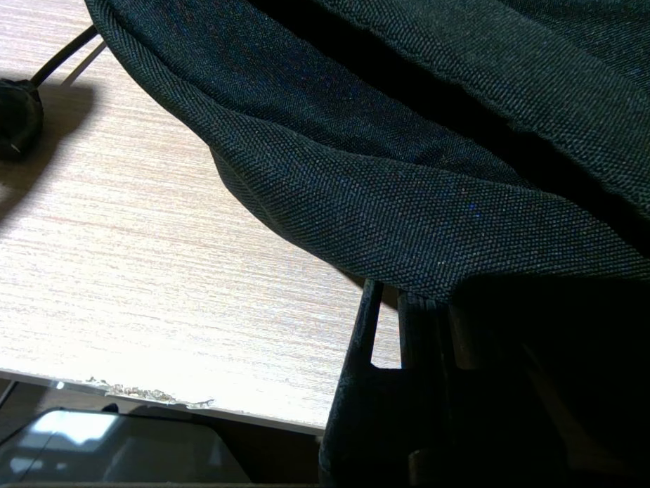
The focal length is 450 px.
Relative to the camera, pixel (x=176, y=209) sits at a depth of 226 mm.
Of pixel (x=98, y=132) and pixel (x=20, y=330), the more remote from the camera is pixel (x=98, y=132).
From the viewpoint of this photo, pixel (x=251, y=280) is 215 mm away.
Comparing pixel (x=133, y=119) and pixel (x=192, y=316), the smaller distance from the camera belongs to pixel (x=192, y=316).
